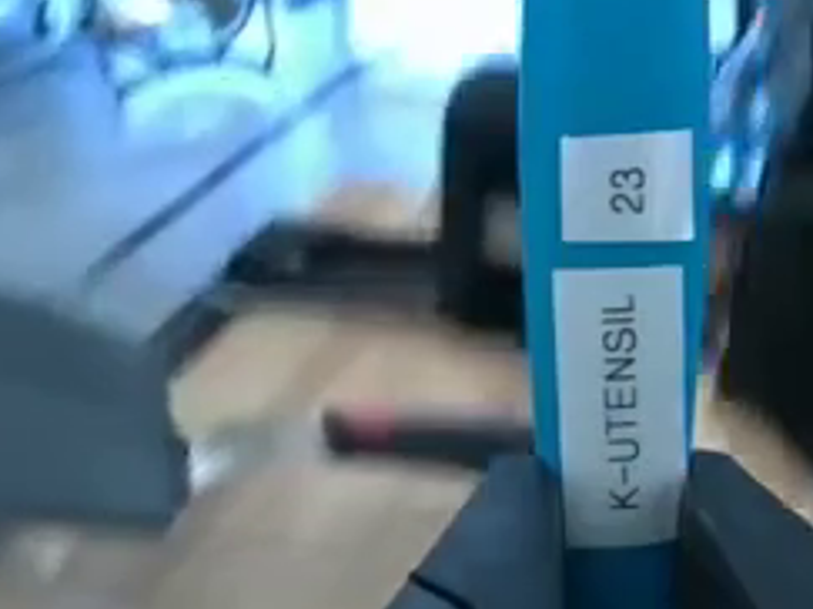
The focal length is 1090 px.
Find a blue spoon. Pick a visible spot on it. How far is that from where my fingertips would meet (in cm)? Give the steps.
Where the fingertips would meet: at (623, 508), depth ≈ 11.0 cm
Blue spoon: at (613, 209), depth ≈ 9.5 cm
Forward = object depth − fingertip depth = 9.5 − 11.0 = -1.5 cm
Right of the fingertips ≈ -0.2 cm
Down from the fingertips ≈ -2.9 cm
Distance = √(forward² + right² + down²) = √((-1.5)² + (-0.2)² + (-2.9)²) = 3.3 cm
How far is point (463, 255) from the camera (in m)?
0.210
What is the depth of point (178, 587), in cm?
47.7
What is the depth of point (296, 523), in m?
0.509
